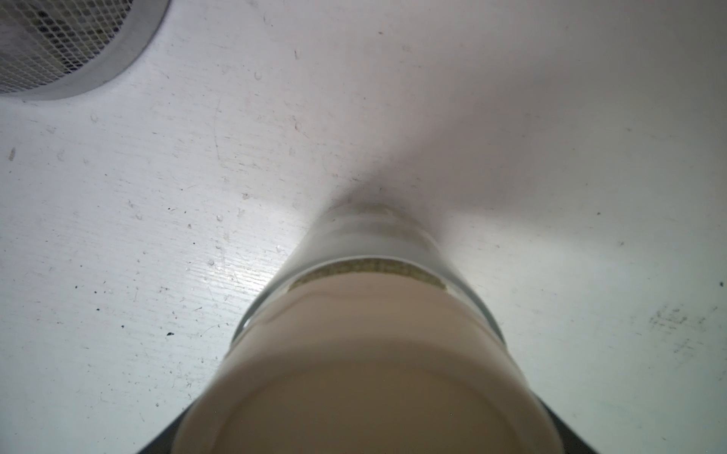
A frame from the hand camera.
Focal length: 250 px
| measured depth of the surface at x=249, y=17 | 133mm |
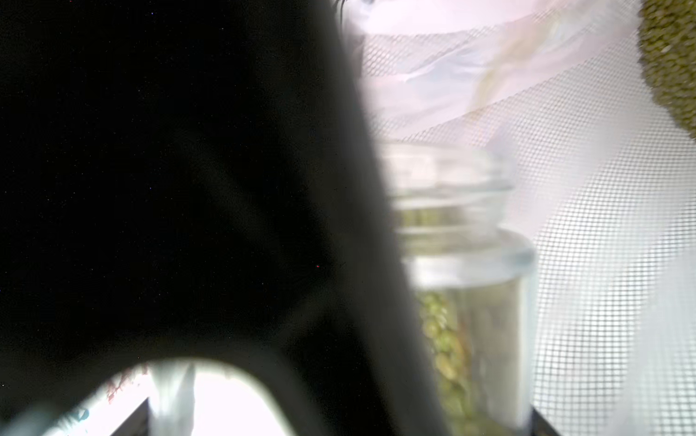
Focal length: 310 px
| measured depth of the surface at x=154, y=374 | 65mm |
